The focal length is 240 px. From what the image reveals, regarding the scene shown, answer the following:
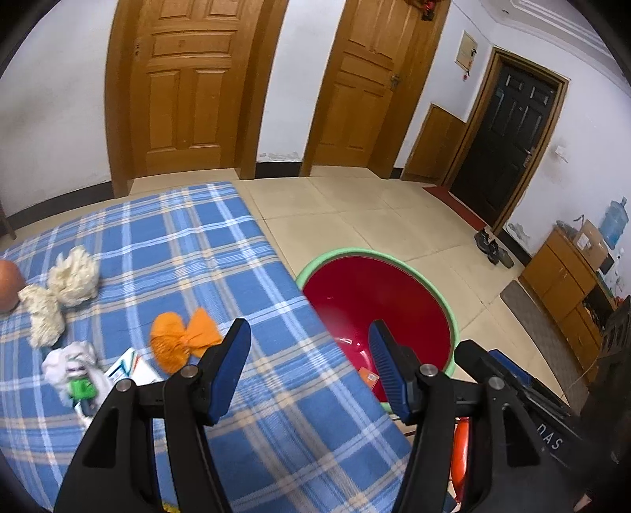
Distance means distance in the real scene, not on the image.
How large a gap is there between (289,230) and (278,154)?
2.120 feet

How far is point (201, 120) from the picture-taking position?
129.2cm

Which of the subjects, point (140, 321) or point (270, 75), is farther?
point (270, 75)

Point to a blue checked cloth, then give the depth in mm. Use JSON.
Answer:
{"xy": [177, 245], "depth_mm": 271}

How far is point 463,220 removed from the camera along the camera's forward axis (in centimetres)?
202.4

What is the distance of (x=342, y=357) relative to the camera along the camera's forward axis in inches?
8.70

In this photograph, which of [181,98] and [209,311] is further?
[181,98]

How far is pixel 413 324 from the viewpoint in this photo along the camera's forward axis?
39.2cm

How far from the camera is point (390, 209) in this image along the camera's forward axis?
1721 mm

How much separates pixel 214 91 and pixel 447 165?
8.389 ft

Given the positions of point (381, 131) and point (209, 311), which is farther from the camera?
point (381, 131)

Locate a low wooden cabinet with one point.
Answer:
(559,284)

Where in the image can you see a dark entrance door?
(508, 142)

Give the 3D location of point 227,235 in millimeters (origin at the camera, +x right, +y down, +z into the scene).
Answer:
(-111, -33, 302)

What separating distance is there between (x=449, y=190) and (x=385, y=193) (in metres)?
1.297

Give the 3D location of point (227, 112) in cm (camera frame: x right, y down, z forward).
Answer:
(-57.1, -100.0, 133.8)

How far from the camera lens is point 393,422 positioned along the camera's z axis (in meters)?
0.179

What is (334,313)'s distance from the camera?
47.1 cm

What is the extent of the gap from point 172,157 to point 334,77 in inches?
48.00

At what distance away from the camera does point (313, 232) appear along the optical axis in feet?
4.255

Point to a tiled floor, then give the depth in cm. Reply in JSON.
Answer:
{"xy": [355, 213], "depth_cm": 154.9}
